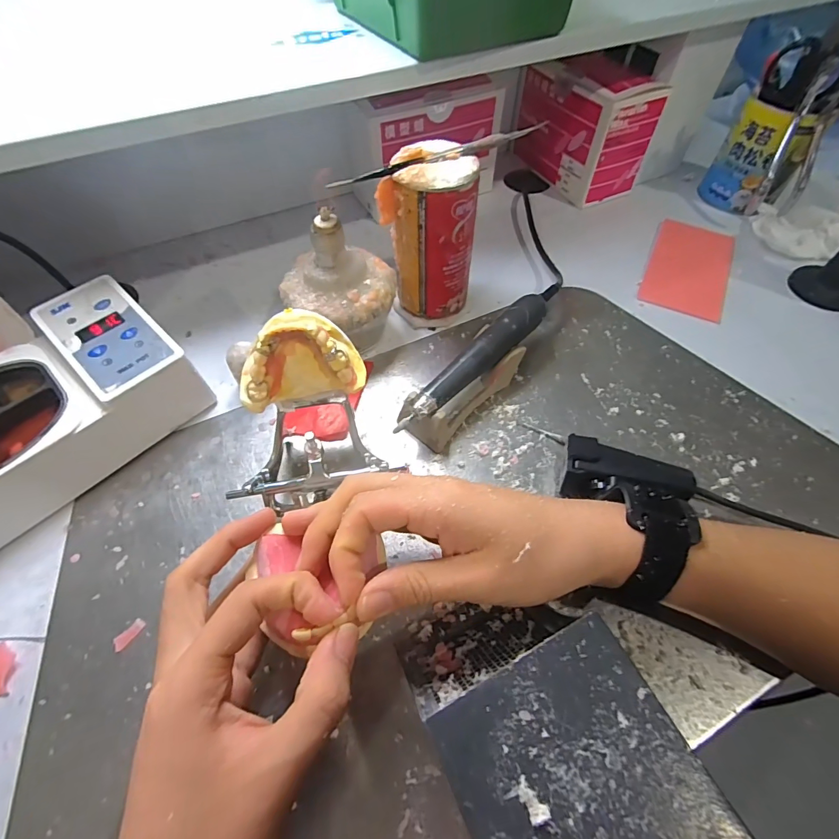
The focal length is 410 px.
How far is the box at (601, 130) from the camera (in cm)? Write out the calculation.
Edge pixels: (618, 63), (565, 199)
Physical size ≈ 17.4 cm
Apparent size = √((618 - 565)² + (199 - 63)²) = 146 px
Distance from the camera = focal length × physical size / apparent size = 410 × 17.4 / 146 = 48.9 cm
